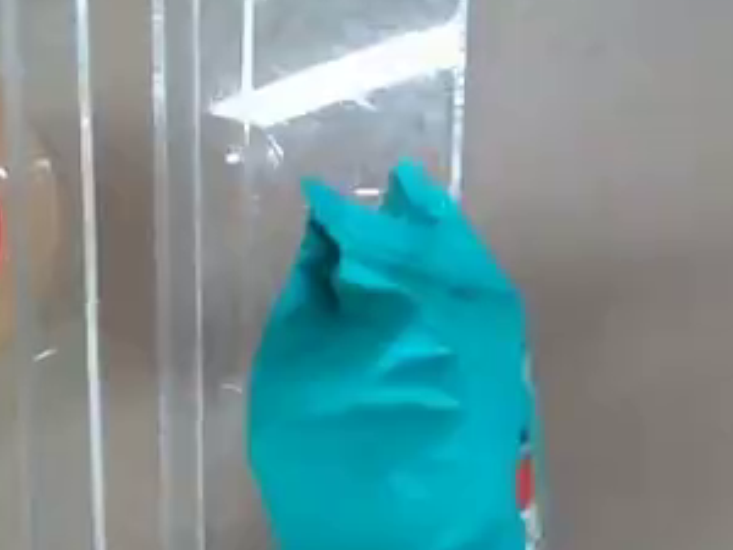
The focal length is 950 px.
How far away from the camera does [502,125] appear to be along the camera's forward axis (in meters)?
0.262

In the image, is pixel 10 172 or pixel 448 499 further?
pixel 10 172

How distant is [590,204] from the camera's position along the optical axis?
261 mm

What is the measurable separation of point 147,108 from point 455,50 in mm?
85

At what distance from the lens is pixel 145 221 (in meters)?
0.274

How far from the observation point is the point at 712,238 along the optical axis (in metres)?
0.259

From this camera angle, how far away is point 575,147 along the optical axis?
0.260 metres

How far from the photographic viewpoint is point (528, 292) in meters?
0.266

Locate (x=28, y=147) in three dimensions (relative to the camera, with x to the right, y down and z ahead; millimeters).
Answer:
(-67, -25, 205)

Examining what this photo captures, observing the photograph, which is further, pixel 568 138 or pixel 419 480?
pixel 568 138

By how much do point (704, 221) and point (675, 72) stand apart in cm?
4.2

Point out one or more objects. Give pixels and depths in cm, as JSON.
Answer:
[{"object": "teal chip packet", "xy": [392, 517], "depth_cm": 9.7}]

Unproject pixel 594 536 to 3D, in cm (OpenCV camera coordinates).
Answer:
(6.8, 7.8, 27.1)

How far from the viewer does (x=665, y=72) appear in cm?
25.6

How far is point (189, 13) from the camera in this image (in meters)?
0.267

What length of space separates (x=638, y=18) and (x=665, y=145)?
0.115 feet

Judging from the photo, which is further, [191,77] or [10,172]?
[191,77]

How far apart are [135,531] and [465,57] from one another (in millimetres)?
166
